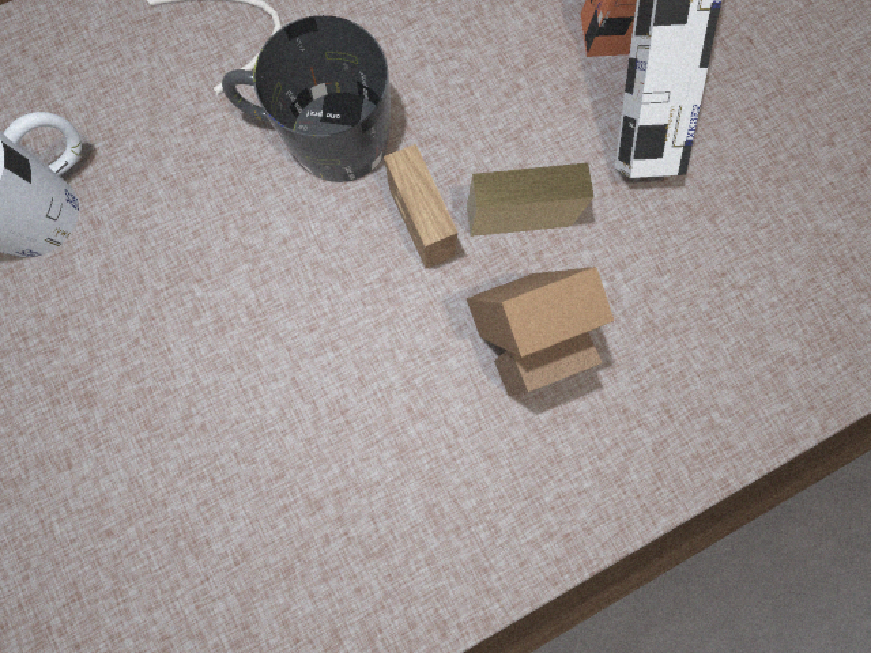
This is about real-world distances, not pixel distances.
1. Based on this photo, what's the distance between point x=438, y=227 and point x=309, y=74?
17.9 cm
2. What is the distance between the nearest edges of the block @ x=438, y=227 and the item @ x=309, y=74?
1.8 cm
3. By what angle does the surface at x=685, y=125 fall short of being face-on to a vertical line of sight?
40 degrees
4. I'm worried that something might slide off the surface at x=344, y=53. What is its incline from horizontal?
87 degrees
